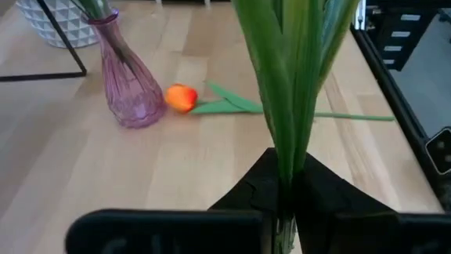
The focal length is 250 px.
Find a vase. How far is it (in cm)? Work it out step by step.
Position in the image: (135, 97)
Endpoints: (96, 19), (148, 125)
Span in the image = sqrt((148 - 96)^2 + (125 - 19)^2) = 118 px
Real span: about 14.0 cm
Distance from the camera = focal length * real span / span in the image = 250 * 14.0 / 118 = 29.7 cm
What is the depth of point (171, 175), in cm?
29.5
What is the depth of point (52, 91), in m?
0.374
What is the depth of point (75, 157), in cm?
30.5
